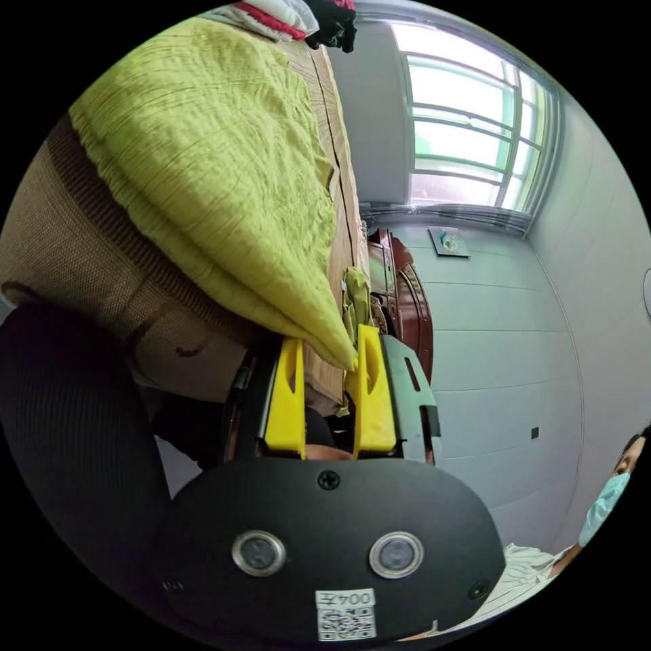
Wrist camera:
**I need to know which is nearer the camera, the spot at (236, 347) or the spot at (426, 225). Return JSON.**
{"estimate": "spot at (236, 347)"}

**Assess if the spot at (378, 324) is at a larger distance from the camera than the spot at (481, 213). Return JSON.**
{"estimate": false}

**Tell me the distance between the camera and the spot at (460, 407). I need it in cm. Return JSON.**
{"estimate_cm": 150}

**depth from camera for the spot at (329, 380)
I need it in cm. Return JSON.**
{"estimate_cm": 43}

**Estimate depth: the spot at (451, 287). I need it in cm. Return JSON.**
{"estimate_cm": 201}

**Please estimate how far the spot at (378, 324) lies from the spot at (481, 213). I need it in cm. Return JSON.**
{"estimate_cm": 290}

